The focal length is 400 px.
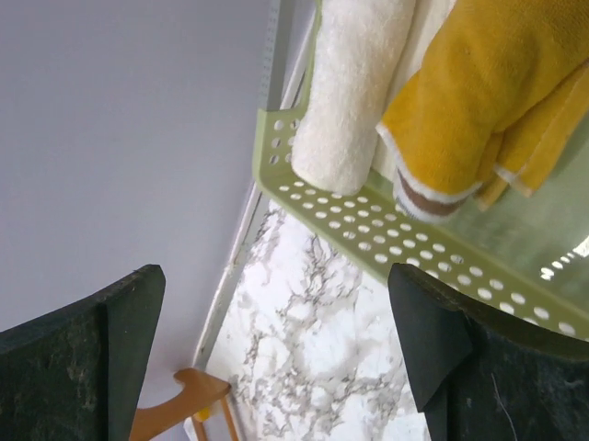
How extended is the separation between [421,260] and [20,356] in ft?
0.753

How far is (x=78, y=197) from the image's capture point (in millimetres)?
349

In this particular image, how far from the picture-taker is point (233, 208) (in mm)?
505

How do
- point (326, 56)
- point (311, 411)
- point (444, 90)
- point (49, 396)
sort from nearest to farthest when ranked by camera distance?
1. point (49, 396)
2. point (444, 90)
3. point (326, 56)
4. point (311, 411)

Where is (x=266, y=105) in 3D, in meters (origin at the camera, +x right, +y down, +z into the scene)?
(-0.021, -0.086, 0.297)

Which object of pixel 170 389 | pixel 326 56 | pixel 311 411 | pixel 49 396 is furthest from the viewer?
pixel 170 389

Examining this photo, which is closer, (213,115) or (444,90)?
(444,90)

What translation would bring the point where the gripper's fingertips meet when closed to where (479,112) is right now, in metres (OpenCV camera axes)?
(0.093, -0.070, 0.037)

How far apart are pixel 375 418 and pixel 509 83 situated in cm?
35.9

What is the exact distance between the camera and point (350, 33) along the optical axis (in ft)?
0.777

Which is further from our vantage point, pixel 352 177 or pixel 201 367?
pixel 201 367

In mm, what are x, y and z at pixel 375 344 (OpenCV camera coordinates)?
(80, 122, 388)

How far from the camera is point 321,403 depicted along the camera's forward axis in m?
0.484

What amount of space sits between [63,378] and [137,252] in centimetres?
39.2

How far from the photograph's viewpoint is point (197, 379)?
2.370 feet

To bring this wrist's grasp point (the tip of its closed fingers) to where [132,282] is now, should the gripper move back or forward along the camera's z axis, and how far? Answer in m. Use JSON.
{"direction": "back", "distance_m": 0.028}

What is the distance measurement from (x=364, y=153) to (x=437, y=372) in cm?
19.6

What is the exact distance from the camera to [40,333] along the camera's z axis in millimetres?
83

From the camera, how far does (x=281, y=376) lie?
21.42 inches

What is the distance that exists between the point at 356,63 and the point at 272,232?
0.860 feet

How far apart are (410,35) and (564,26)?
0.098 meters

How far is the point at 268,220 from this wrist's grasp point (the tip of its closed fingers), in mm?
329

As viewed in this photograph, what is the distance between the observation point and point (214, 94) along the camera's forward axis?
359 mm

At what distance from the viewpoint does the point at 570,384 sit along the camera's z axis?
5.5 centimetres

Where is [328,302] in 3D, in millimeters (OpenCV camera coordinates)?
(36, 88, 428)

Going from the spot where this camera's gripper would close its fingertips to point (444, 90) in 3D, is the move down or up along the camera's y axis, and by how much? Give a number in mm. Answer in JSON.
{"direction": "up", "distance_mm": 81}
